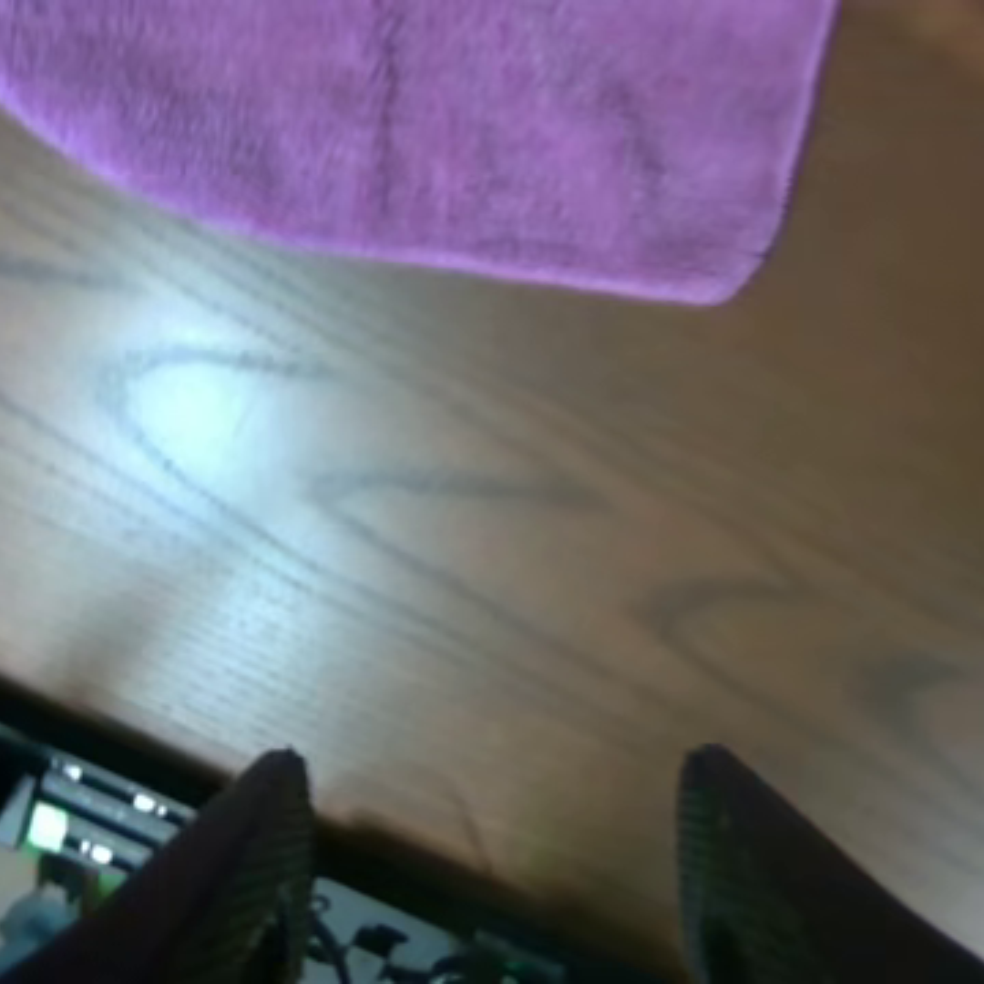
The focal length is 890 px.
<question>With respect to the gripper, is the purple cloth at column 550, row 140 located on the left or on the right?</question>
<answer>Easy: right.</answer>
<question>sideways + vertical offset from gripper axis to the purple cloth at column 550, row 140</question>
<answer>You'd move 21mm right and 54mm up.</answer>
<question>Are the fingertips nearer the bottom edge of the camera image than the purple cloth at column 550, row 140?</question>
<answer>Yes.</answer>
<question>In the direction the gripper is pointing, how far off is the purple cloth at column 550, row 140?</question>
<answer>244mm more.</answer>
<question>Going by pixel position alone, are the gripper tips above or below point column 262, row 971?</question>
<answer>The gripper tips appear above point column 262, row 971 in the camera image.</answer>
